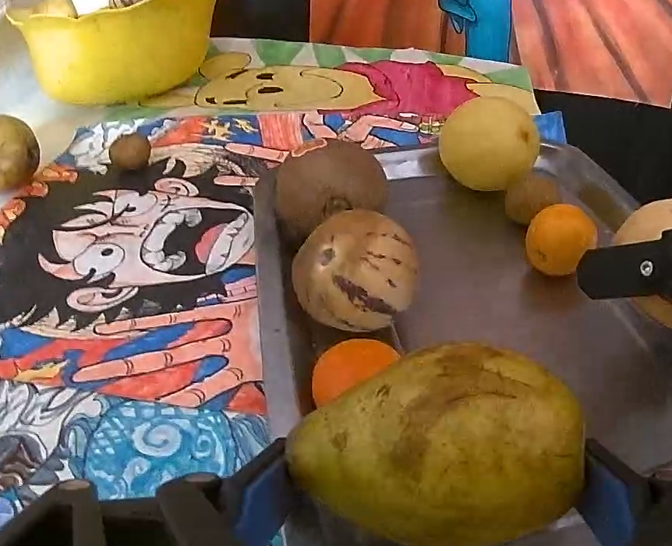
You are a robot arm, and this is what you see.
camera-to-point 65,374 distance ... 8.4 inches
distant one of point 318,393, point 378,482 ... point 318,393
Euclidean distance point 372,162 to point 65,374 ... 6.7 inches
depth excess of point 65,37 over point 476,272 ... 5.8 inches
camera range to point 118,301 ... 10.1 inches
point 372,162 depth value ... 11.0 inches
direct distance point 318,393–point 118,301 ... 4.9 inches
